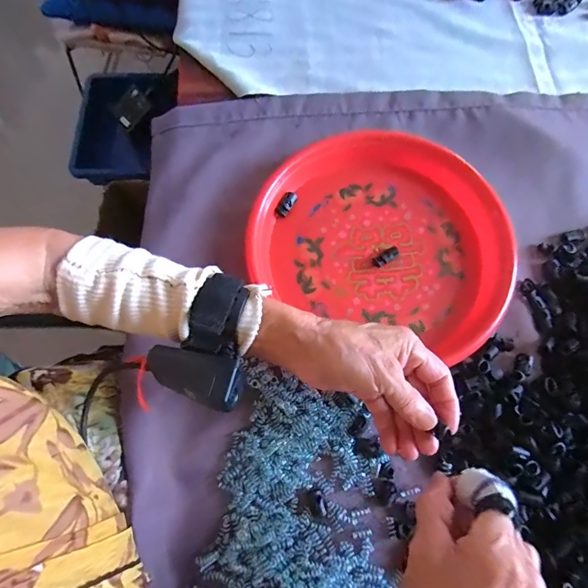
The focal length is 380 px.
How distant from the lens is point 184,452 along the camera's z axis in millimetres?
330

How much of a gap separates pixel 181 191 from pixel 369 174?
0.678 ft

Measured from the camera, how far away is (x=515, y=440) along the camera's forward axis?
12.57 inches

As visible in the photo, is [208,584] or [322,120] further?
[322,120]

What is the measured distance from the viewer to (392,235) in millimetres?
396

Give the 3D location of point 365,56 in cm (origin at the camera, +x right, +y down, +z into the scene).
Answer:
(9.0, -29.9, 47.4)

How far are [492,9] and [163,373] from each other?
59.9 cm

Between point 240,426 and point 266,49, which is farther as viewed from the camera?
point 266,49

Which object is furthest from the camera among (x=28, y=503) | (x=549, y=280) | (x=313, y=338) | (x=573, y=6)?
(x=573, y=6)

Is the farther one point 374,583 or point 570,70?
point 570,70

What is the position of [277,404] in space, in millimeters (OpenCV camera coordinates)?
(-15, 101, 344)

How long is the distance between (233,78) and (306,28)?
0.399 feet

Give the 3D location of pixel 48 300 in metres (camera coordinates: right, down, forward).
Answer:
(-0.179, 0.005, 0.275)

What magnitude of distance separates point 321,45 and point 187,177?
0.809 feet

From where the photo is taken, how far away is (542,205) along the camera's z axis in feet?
1.332

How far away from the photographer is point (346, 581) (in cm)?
30.7

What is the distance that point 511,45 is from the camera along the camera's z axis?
0.477 meters

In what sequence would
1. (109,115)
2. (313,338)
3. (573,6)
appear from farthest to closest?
(109,115) > (573,6) > (313,338)

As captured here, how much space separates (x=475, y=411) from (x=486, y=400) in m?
0.014

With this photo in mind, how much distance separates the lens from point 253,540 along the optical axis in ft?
1.019

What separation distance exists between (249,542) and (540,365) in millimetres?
302

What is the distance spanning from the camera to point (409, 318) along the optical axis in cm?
37.3

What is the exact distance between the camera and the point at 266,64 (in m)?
0.476
